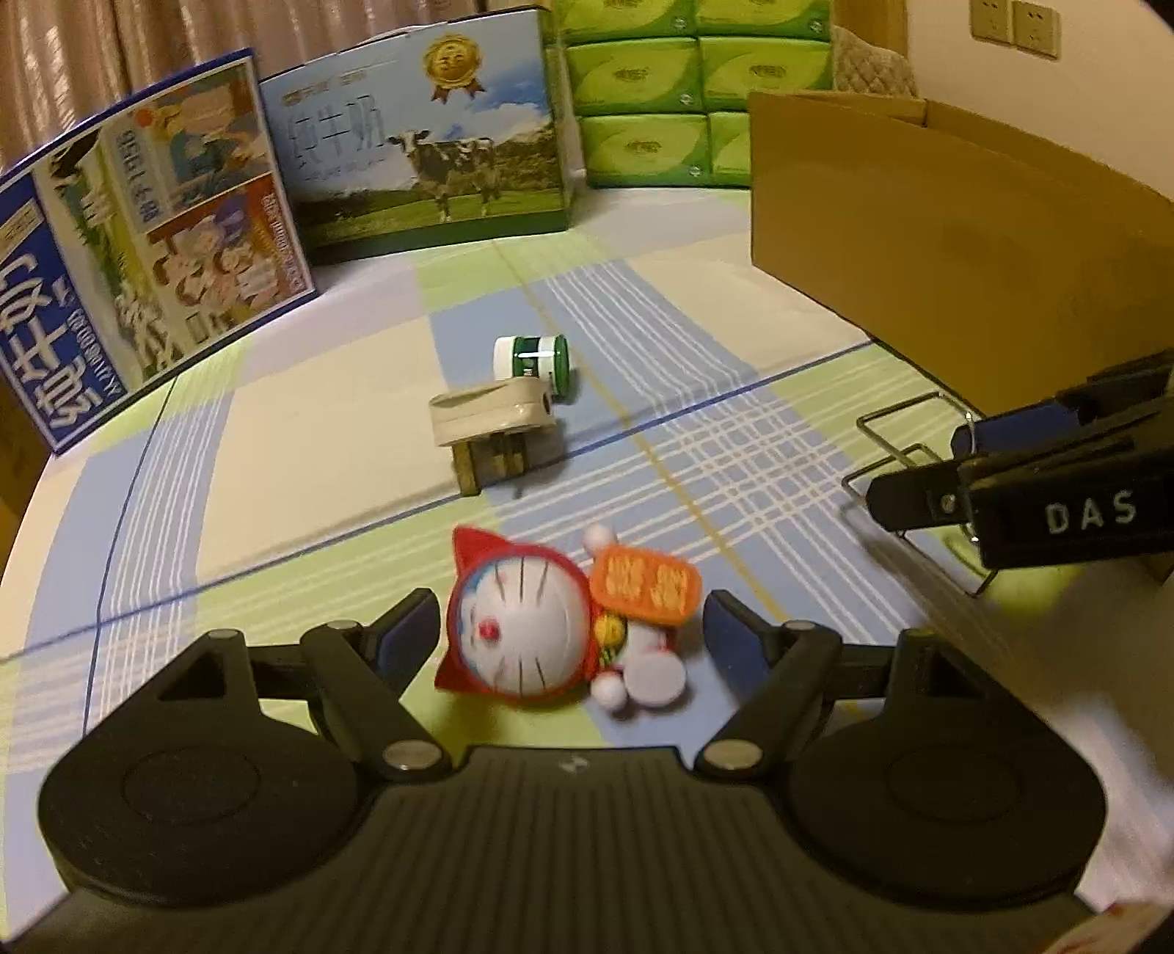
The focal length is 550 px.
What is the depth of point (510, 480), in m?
0.24
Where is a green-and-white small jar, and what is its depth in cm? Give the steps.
Pixel: (519, 356)
Edges: (493, 366), (569, 366)
Span in pixels = 569 - 493 = 76 px
True span ≈ 3.7 cm
Distance from the camera = focal length × true span / span in pixels = 550 × 3.7 / 76 = 26.8 cm
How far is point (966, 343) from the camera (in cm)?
21.8
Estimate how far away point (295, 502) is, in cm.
24.1
